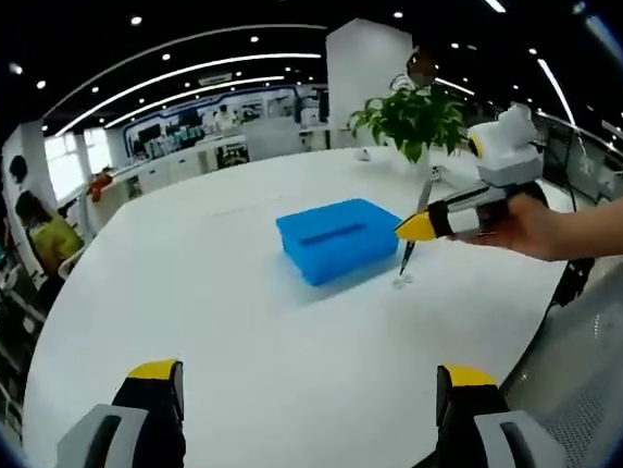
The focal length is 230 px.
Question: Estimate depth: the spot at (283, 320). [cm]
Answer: ~25.3 cm.

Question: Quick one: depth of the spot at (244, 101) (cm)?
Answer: ~441.2 cm.

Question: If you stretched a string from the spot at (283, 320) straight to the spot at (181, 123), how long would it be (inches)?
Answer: ~215.2 in.

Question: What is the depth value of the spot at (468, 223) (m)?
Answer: ~0.183 m.

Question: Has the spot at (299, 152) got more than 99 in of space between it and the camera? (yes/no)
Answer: No.

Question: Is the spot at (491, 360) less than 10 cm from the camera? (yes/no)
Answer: No.

